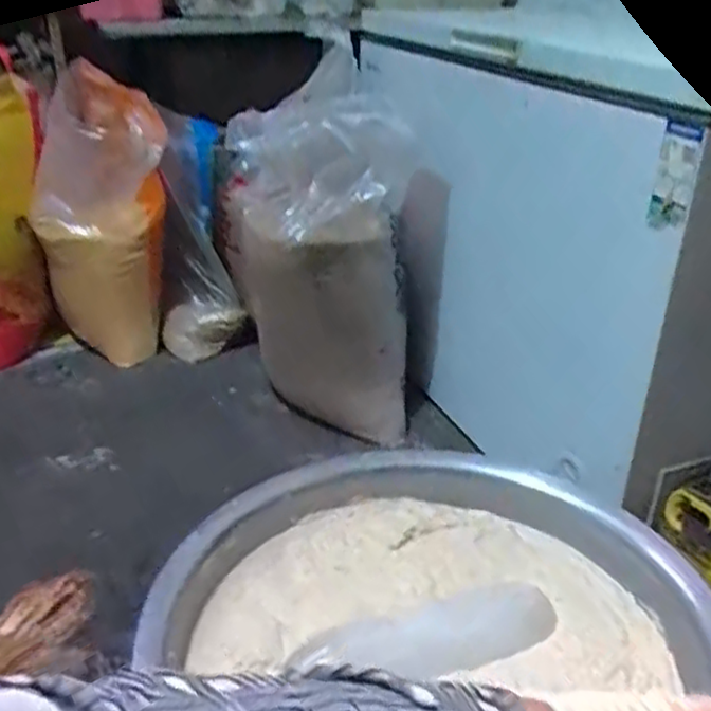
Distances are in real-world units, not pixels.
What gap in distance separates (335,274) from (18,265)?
76.0 cm

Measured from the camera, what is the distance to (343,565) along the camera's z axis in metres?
0.839

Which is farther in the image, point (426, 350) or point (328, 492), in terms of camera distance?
point (426, 350)

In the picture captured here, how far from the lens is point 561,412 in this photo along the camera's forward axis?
73.13 inches

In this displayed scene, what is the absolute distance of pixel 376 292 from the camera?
1.467 m

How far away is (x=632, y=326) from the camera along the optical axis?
1.805m

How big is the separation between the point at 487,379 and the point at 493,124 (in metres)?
0.600

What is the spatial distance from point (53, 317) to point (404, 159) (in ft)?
3.526

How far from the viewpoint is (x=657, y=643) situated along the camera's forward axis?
752 mm

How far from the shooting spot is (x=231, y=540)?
2.774 ft

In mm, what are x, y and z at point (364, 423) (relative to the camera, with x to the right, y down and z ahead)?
(19, 147, 1635)

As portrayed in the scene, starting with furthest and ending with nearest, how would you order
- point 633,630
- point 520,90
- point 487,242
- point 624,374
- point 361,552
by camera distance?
1. point 624,374
2. point 487,242
3. point 520,90
4. point 361,552
5. point 633,630

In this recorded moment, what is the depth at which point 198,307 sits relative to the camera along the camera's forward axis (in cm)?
201.8

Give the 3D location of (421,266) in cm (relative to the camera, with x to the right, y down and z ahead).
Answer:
(14.4, -19.4, 164.9)

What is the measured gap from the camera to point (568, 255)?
173.5 centimetres

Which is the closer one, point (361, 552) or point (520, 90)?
point (361, 552)

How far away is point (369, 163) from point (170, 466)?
2.525 ft

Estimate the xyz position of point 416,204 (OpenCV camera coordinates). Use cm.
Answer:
(12.5, -31.1, 156.7)

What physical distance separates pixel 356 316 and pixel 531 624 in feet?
2.740

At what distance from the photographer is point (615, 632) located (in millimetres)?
769

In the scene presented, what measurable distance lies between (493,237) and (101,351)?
1.124 m

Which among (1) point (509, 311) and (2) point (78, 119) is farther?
(1) point (509, 311)

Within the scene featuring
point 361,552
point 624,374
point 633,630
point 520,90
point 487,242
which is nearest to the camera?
point 633,630
